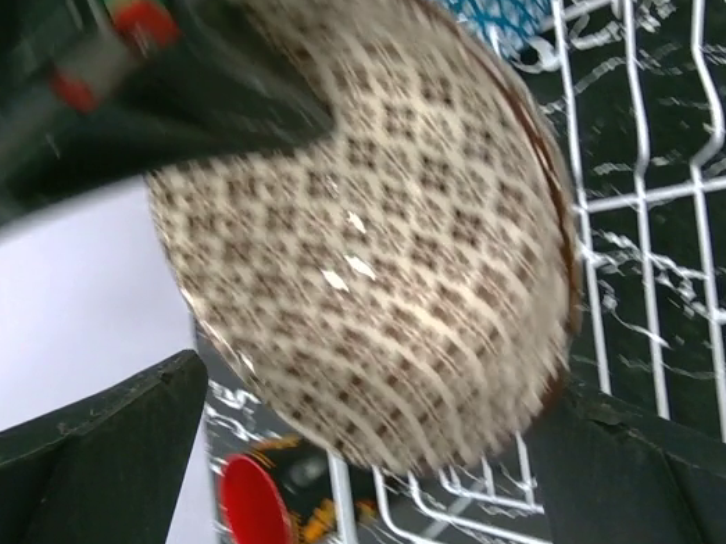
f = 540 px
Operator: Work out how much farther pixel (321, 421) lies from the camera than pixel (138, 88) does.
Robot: ~0.05 m
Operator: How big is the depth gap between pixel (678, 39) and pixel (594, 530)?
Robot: ~0.19 m
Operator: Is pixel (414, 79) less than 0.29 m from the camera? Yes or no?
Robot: Yes
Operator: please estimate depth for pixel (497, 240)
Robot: ~0.14 m
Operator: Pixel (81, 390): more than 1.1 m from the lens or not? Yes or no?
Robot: No
